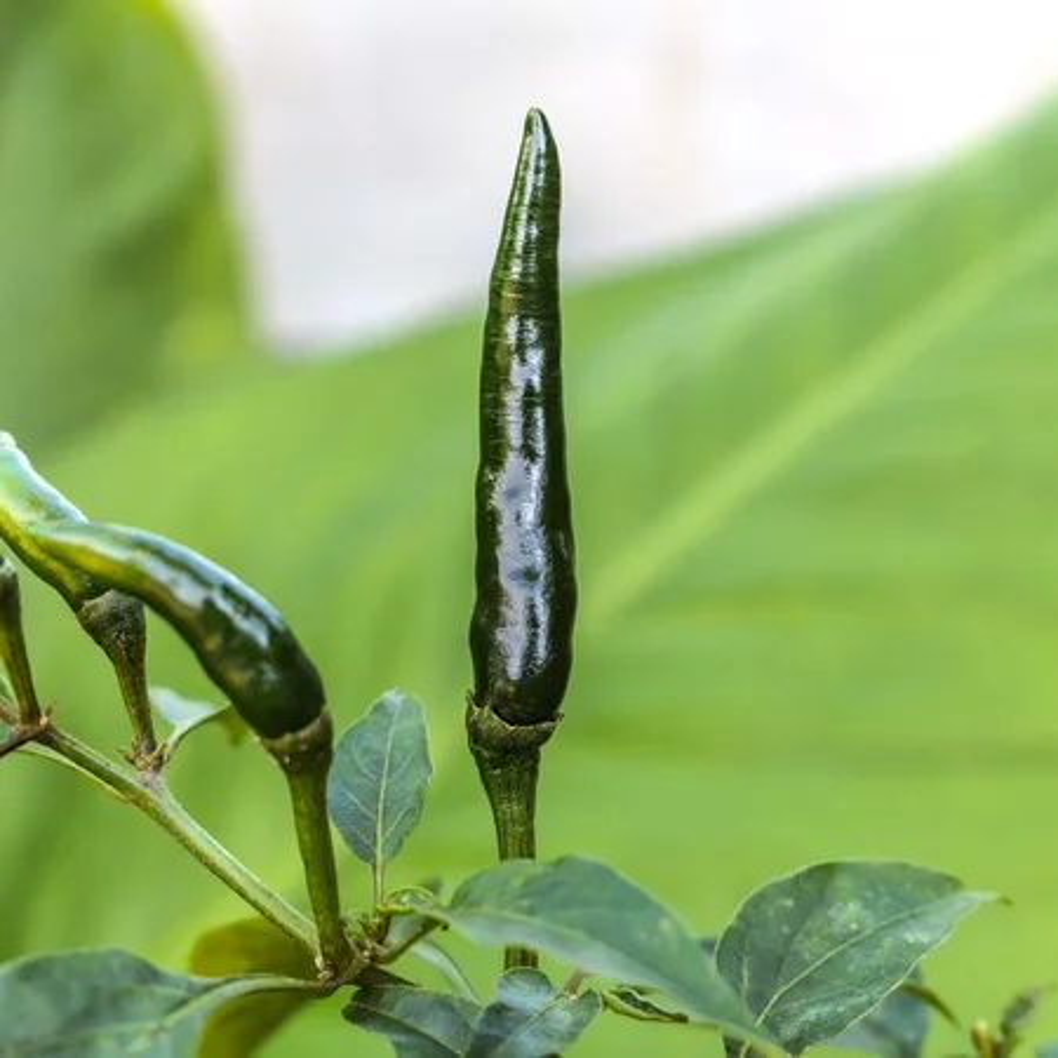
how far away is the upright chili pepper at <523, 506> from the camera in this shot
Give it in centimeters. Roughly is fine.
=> About 18 cm
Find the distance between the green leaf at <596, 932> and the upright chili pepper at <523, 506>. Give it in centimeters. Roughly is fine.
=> About 5 cm
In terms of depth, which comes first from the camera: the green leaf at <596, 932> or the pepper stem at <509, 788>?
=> The green leaf
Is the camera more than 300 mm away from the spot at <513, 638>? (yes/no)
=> No
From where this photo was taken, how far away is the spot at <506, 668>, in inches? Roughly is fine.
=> About 7 in
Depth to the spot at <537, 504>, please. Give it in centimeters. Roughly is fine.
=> About 18 cm
